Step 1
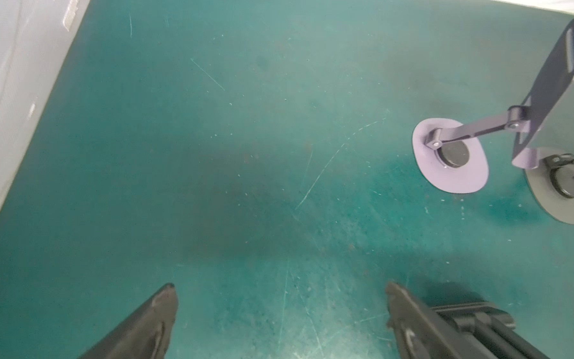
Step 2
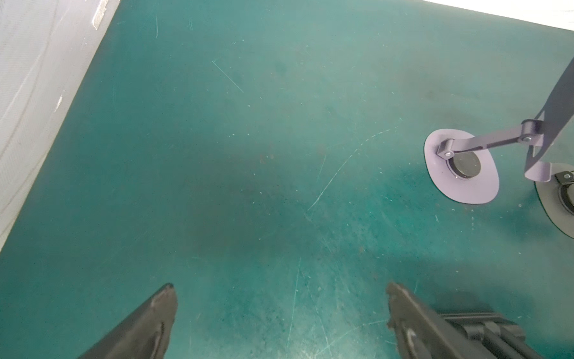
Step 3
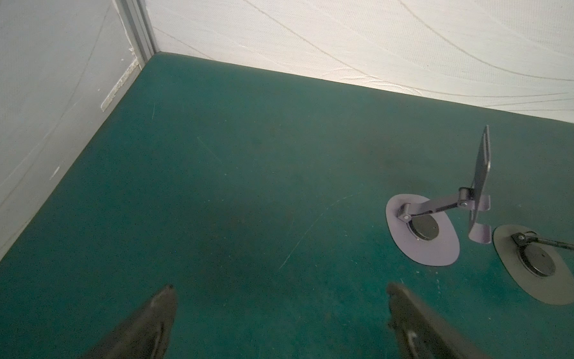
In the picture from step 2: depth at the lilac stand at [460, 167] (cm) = 23.4
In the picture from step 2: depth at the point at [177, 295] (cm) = 17.0
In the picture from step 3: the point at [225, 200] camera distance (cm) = 24.2
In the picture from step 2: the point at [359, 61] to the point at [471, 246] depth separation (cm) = 5.5
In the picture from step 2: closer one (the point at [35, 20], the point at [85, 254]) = point at [85, 254]
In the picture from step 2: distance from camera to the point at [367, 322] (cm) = 18.2
